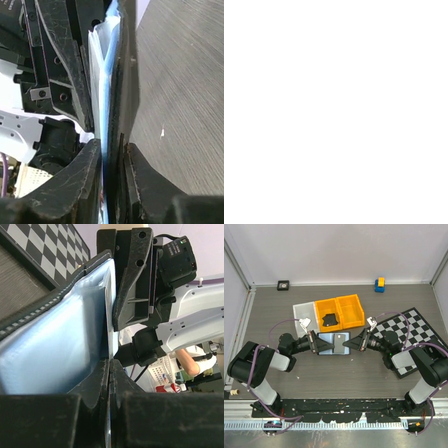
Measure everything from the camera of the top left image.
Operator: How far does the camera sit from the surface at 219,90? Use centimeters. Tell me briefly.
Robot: The camera sees the surface at 219,90 at a depth of 32.7 cm.
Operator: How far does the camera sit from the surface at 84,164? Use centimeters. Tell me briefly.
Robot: The camera sees the surface at 84,164 at a depth of 10.6 cm.
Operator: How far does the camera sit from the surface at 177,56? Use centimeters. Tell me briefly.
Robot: The camera sees the surface at 177,56 at a depth of 44.5 cm.
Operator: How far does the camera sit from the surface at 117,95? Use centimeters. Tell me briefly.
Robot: The camera sees the surface at 117,95 at a depth of 11.9 cm.
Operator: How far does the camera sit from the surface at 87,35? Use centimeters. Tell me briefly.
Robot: The camera sees the surface at 87,35 at a depth of 21.9 cm.
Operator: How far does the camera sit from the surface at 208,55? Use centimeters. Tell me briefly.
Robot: The camera sees the surface at 208,55 at a depth of 36.7 cm.
